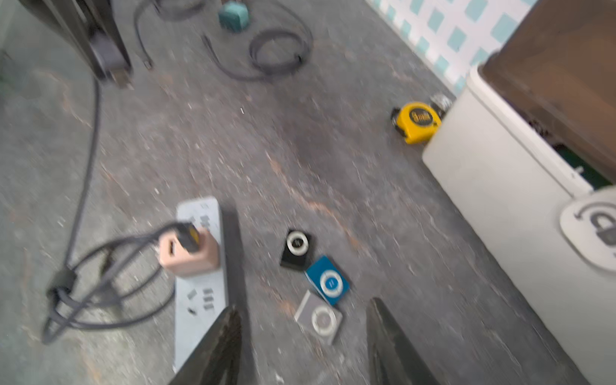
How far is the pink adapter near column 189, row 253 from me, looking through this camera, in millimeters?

approx. 204 millimeters

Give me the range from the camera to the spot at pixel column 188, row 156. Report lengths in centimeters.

approx. 33.4 centimeters

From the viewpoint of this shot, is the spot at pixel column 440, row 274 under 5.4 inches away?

no

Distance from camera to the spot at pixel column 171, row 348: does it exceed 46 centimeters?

no

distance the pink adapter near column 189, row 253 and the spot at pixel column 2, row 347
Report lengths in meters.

approx. 0.202 meters

